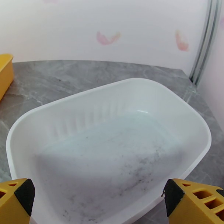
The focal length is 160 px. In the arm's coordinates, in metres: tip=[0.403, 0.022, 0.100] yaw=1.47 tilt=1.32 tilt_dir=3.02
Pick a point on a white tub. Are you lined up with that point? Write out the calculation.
White tub: at (112, 147)
Where the gripper would land if it went straight down: (95, 214)
Gap right in the image ≈ 0.024 m
Gap up in the image ≈ 0.099 m
Image right, in the arm's axes = (cos(yaw), sin(yaw)) = (cos(1.47), sin(1.47)) = (0.101, 0.995)
Image up, in the arm's axes = (-sin(yaw), cos(yaw)) = (-0.995, 0.101)
Move = gap right * image right + gap up * image up = 0.024 * (0.101, 0.995) + 0.099 * (-0.995, 0.101) = (-0.096, 0.034) m
Target = tip + move = (0.403, 0.022) + (-0.096, 0.034) = (0.307, 0.056) m
Distance to move = sqrt((-0.096)^2 + 0.034^2) = 0.102 m
Lined up (within 0.02 m)? 0.102 >= 0.02, so no
